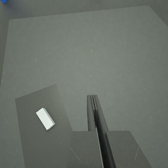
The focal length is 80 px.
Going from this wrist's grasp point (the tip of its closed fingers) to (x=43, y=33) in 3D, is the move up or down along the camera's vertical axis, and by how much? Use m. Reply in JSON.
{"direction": "up", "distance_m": 0.378}

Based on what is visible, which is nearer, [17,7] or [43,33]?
[43,33]

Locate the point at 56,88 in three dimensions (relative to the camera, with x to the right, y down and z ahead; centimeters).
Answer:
(-14.2, 2.3, 44.1)

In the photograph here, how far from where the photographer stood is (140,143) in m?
0.363

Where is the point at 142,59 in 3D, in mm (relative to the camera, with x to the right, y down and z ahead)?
(371, -156, 535)

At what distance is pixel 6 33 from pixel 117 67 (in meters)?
2.104

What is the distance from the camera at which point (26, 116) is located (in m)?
0.385

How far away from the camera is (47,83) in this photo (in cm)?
45.0

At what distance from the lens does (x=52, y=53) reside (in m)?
0.527

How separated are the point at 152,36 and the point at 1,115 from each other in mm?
1035

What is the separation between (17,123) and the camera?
0.374 meters

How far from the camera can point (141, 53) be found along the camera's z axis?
553 millimetres

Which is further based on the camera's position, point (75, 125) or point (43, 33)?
point (43, 33)

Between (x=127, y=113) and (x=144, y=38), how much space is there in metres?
0.558

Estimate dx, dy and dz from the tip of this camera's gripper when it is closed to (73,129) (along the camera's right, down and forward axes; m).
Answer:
(-0.055, 0.179, 0.265)

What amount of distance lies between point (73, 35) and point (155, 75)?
576mm

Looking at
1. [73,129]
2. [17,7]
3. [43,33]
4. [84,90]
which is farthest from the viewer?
[17,7]

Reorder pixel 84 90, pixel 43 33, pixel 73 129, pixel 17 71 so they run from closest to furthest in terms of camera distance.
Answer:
pixel 73 129 < pixel 84 90 < pixel 17 71 < pixel 43 33

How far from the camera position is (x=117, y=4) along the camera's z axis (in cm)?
204.2

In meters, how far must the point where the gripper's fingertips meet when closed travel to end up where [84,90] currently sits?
0.335

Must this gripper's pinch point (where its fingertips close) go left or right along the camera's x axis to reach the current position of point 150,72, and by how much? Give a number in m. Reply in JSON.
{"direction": "right", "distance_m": 0.387}

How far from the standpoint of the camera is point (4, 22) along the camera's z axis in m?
1.651

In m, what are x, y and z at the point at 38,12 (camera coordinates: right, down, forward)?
(-0.975, -1.545, 1.815)

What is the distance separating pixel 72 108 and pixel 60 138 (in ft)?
0.429

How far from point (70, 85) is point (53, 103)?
4.89 inches

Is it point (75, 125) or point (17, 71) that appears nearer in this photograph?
point (75, 125)

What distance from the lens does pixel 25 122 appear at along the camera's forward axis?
0.376 m
